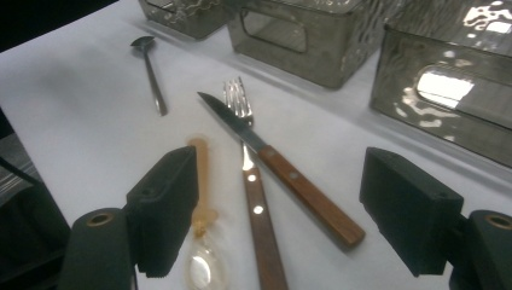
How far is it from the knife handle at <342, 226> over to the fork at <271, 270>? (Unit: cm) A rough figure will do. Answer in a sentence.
Measured point to point, the knife handle at <342, 226> and the fork at <271, 270> are 5 cm apart.
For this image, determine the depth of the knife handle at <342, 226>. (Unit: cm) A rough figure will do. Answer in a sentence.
The knife handle at <342, 226> has a depth from the camera of 17 cm.
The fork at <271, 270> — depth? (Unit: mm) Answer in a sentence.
The depth of the fork at <271, 270> is 157 mm.
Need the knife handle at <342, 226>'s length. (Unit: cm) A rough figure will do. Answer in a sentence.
The estimate for the length of the knife handle at <342, 226> is 10 cm.
